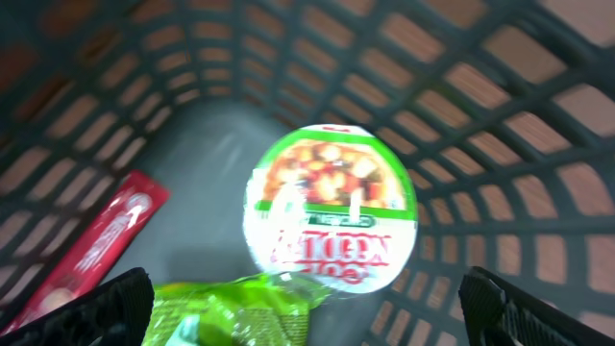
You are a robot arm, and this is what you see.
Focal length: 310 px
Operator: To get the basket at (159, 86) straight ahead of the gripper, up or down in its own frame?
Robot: Up
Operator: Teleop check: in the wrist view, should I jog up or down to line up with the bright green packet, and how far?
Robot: 11.0 centimetres down
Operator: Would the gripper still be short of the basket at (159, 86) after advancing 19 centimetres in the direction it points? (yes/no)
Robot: No
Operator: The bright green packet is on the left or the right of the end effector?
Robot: Left
